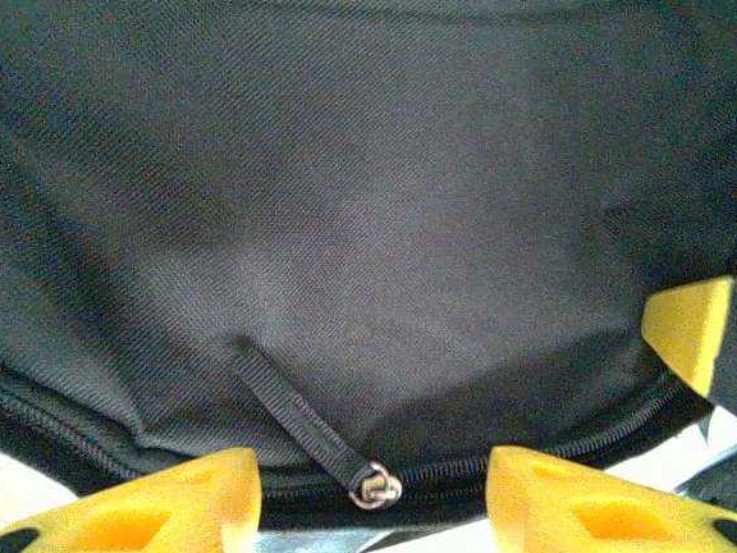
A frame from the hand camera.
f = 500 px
(1) Say whether the surface at (655, 462) is located less than 70 centimetres from the camera that shot this. (Y/N)
Solution: Y.
(2) From where the camera is, is the surface at (245, 516) the more distant one compared to the surface at (330, 444)? (Y/N)
Solution: N.
(3) Estimate the distance that separates the surface at (655, 462) and the surface at (442, 319). Use cm.
Solution: Roughly 24.8 centimetres in a straight line.
(4) Say which is more distant from the camera: the surface at (554, 524) or the surface at (719, 136).
Solution: The more distant is the surface at (719, 136).
(5) How far does the surface at (442, 319) lie from the point of view of this shot? Use cm.
Solution: Roughly 16.8 centimetres from the viewpoint.
(6) Find the distance between the surface at (555, 233) and the camera. Use cm.
Solution: Close to 17.3 centimetres.
